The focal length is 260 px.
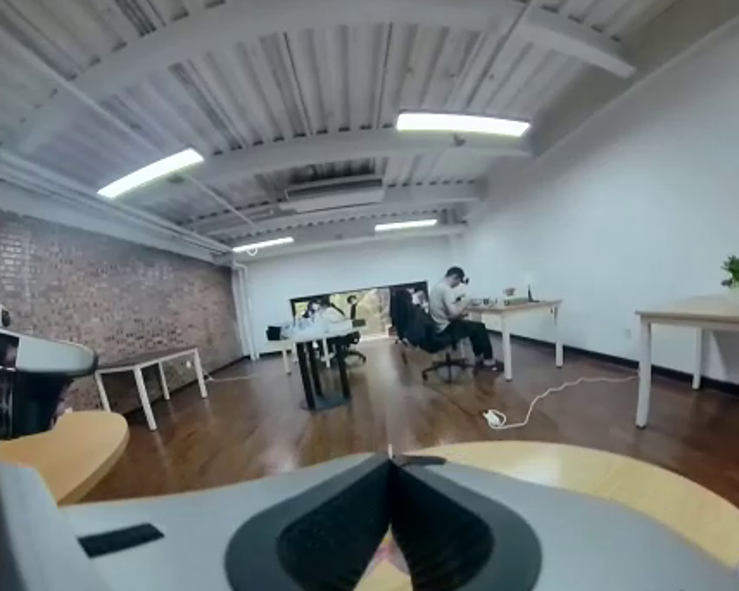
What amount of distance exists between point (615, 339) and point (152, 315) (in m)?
5.710

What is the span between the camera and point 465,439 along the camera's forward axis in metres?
1.410

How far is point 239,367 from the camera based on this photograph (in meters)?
4.792

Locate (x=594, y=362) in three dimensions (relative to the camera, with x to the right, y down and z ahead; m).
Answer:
(2.426, 0.660, 2.180)

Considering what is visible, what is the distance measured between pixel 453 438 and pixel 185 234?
14.681ft

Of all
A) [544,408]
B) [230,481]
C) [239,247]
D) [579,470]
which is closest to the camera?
[579,470]

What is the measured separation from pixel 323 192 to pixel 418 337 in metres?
2.364

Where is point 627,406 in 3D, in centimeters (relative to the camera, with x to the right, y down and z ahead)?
(179.3, 72.7, 122.0)

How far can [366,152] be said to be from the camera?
106.31 inches

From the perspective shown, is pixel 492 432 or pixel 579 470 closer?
pixel 579 470

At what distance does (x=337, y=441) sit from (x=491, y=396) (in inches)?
52.02

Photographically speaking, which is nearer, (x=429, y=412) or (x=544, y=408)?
(x=544, y=408)

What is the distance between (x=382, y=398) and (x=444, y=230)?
3990 mm

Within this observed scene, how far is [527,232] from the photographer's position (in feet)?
10.657

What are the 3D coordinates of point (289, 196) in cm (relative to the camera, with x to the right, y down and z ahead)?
(-109.5, -136.3, 345.9)

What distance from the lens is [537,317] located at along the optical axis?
327.0cm

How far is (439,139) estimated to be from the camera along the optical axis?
271.4cm

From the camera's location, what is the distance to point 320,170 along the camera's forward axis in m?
3.462

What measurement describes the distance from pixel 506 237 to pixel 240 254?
16.550 ft

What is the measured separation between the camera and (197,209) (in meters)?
3.796

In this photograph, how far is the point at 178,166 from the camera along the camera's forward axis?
1792 millimetres

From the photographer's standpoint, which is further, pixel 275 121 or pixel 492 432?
pixel 275 121

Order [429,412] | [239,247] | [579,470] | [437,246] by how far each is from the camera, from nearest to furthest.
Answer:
[579,470]
[429,412]
[239,247]
[437,246]
